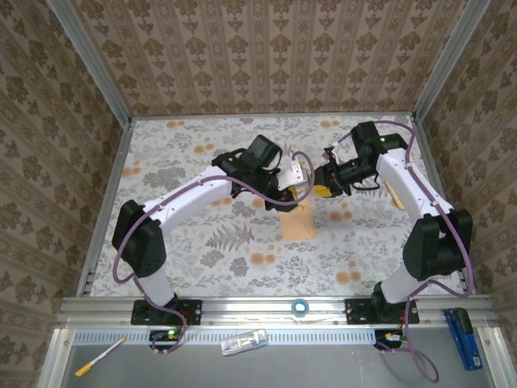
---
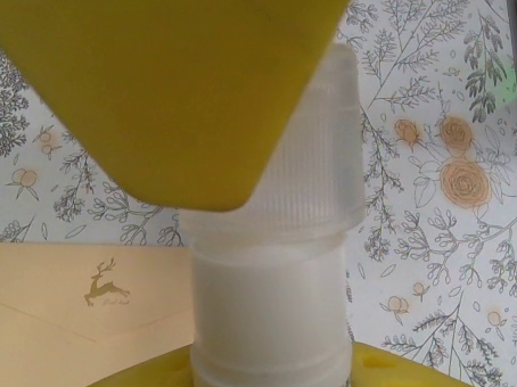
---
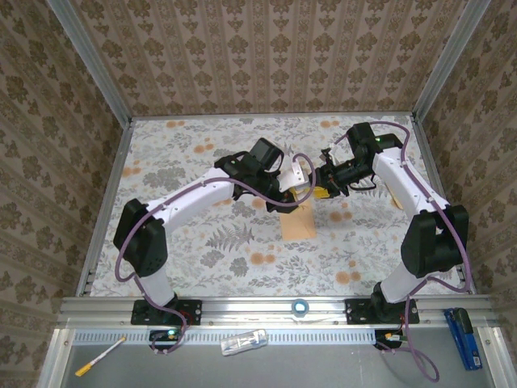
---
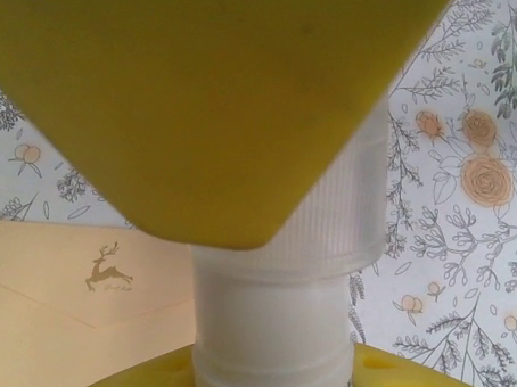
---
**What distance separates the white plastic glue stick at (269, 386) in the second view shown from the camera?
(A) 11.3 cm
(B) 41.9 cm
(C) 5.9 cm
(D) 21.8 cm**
C

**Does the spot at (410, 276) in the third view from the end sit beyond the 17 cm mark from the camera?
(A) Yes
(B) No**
A

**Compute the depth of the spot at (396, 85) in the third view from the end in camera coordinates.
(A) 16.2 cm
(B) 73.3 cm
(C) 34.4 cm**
C

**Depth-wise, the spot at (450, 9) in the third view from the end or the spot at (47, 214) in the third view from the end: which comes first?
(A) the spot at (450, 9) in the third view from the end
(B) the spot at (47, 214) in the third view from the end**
B

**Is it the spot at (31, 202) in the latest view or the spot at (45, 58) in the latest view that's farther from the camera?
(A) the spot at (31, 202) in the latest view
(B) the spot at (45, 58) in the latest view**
A

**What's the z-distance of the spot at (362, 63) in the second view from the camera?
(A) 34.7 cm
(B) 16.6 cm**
A

